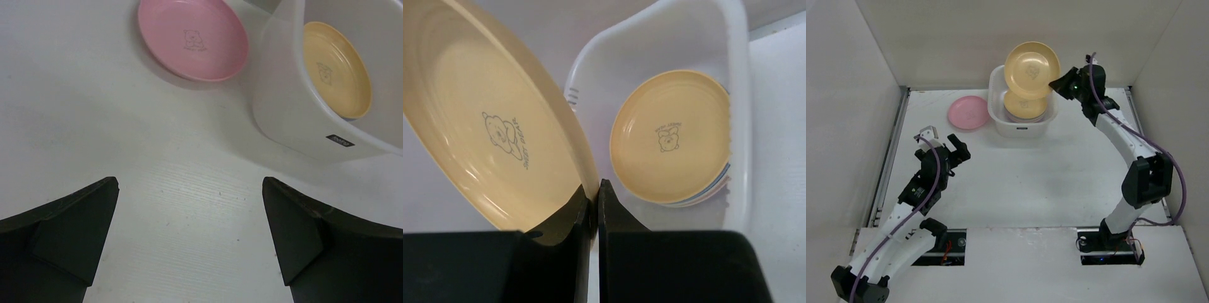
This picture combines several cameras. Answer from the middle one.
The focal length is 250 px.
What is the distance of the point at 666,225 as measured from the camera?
407 mm

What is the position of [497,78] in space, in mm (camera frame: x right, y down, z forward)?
(-59, -41, 136)

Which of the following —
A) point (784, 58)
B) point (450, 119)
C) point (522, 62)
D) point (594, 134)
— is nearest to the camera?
point (522, 62)

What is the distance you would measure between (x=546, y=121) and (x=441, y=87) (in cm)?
10.2

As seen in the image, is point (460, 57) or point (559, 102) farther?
point (460, 57)

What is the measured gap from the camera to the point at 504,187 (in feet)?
0.667

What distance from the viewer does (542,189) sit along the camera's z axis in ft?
0.569

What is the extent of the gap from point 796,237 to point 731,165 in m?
0.161

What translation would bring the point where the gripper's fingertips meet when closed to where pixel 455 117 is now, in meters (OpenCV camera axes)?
(-0.110, -0.046, 0.040)

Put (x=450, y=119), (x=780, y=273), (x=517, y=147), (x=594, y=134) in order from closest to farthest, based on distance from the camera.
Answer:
(x=517, y=147) → (x=450, y=119) → (x=780, y=273) → (x=594, y=134)

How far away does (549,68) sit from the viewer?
54.7cm

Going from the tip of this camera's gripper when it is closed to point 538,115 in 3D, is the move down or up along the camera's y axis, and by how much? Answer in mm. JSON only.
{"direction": "up", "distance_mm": 40}

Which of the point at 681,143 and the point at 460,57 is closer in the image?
the point at 460,57

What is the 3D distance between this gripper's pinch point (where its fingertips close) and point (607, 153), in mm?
319

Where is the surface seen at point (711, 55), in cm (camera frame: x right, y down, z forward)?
(16.1, -14.8, 37.6)

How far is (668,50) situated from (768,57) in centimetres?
14.1

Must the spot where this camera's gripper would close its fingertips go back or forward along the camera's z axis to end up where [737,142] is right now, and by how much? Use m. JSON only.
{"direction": "forward", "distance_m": 0.068}

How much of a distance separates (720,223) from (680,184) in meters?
0.082

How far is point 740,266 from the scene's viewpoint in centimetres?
3.0

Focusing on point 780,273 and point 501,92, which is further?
point 780,273

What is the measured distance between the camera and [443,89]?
6.94 inches

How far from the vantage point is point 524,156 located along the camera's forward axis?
0.164 meters

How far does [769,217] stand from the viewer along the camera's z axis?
0.312 m

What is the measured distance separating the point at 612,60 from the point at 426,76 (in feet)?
0.983

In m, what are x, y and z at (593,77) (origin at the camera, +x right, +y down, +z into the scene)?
(-0.023, -0.133, 0.435)

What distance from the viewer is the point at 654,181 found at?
369 millimetres

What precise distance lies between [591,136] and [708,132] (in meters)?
0.199
